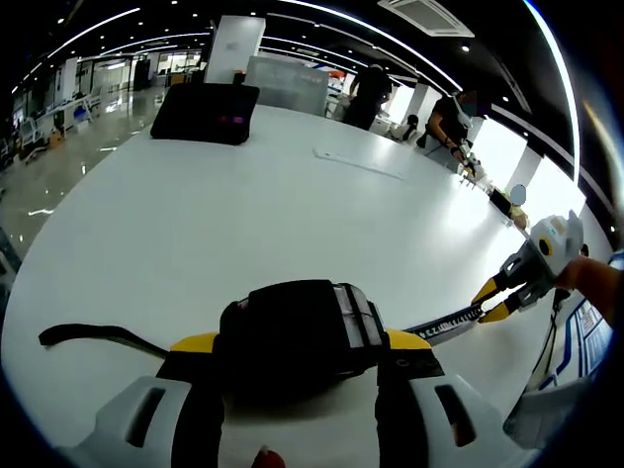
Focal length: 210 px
Of point (222,180) and point (294,146), which is a longer way from the camera?
A) point (294,146) B) point (222,180)
Answer:
A
i need the depth for point (451,224)
A) 448 millimetres B) 212 millimetres C) 100 millimetres
Answer:
A
Which of point (404,96) and point (276,146) is at the greater distance from the camera?
A) point (404,96) B) point (276,146)
Answer:
A
how far past point (152,238) is point (289,145), depth-wise
A) 299 millimetres B) 164 millimetres
Answer:
A
Could you work out the distance between point (222,180) and point (276,146)?
A) 301 millimetres B) 206 millimetres C) 97 millimetres D) 142 millimetres
Answer:
B
